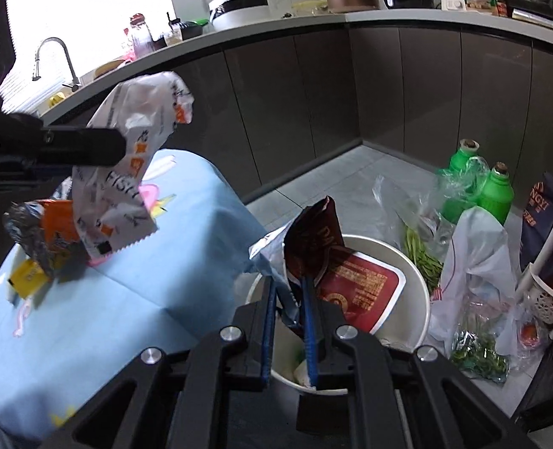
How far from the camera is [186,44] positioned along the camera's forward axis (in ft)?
2.46

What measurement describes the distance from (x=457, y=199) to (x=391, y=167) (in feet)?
2.21

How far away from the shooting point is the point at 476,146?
62.1 centimetres

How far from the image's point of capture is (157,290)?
0.623ft

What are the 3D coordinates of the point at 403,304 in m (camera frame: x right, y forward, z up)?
(0.158, 0.287, -0.102)

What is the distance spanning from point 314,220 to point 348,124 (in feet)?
4.52

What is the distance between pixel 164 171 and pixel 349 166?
1140 mm

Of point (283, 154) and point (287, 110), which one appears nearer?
point (287, 110)

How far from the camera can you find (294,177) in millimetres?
1342

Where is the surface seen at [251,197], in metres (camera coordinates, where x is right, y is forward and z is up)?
(-0.121, 1.260, 0.129)

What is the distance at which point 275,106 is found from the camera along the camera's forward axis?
1083 millimetres

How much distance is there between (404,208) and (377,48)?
0.81 m

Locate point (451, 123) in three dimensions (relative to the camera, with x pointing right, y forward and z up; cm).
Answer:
(75.2, 88.2, 43.5)

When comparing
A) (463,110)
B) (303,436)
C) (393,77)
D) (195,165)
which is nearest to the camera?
(195,165)

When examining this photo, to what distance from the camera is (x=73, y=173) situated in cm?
10.5

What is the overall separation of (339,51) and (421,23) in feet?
1.56

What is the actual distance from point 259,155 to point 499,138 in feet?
3.48

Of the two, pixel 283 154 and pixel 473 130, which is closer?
pixel 473 130

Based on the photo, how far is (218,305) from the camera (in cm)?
20.7

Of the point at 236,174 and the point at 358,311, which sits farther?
the point at 236,174

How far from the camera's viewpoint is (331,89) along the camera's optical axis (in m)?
1.18

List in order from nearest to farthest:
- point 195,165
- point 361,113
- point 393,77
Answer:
point 195,165
point 393,77
point 361,113

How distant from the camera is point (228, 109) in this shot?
0.98 meters
